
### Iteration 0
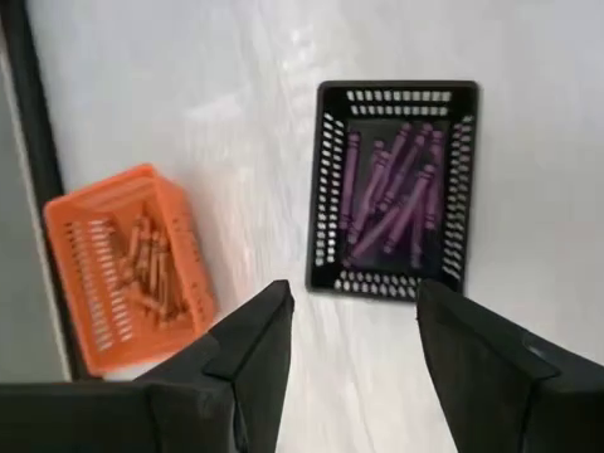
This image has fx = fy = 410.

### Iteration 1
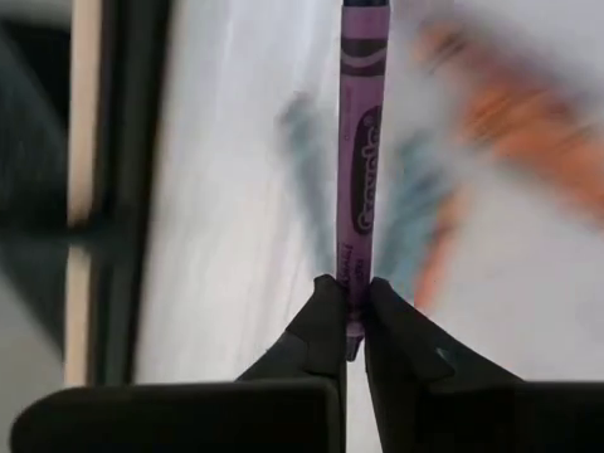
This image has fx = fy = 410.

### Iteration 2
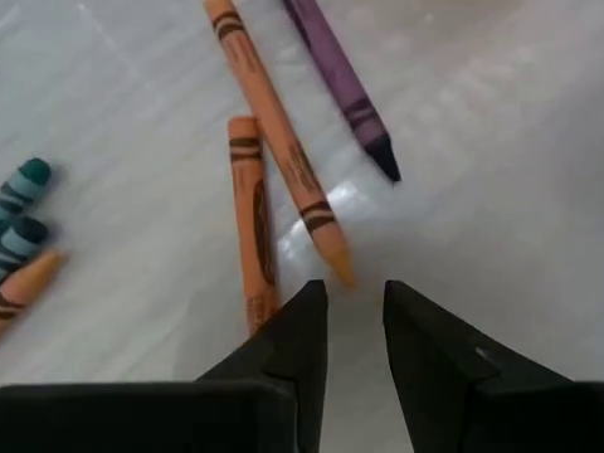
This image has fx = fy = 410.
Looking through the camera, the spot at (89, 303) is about 11.5 cm away.
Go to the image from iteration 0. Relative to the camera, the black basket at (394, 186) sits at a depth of 33.1 cm.
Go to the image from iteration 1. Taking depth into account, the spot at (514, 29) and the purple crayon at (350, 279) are 10.8 cm apart.
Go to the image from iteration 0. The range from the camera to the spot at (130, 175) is 34.2 cm.
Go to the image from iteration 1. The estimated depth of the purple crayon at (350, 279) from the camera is 10.0 cm.
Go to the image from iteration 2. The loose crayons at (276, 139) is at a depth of 11.1 cm.
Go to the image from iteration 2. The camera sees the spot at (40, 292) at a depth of 11.7 cm.
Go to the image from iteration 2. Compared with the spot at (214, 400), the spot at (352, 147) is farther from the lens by 7.8 cm.
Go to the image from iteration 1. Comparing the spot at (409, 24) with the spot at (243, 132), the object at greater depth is the spot at (243, 132).
